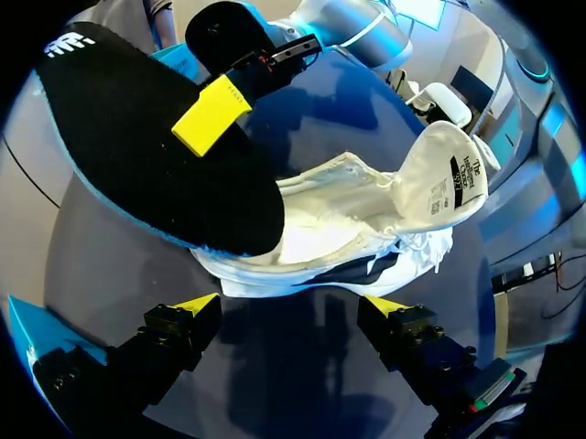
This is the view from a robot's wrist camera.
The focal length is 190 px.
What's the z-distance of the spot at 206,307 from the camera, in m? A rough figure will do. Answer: 0.08 meters
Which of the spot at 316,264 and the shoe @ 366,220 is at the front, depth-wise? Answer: The spot at 316,264
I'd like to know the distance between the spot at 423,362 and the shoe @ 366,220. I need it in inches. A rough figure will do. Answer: 6 inches
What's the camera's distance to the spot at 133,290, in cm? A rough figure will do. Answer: 18 centimeters
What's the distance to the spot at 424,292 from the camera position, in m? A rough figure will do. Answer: 0.20 meters
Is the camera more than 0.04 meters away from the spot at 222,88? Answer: Yes
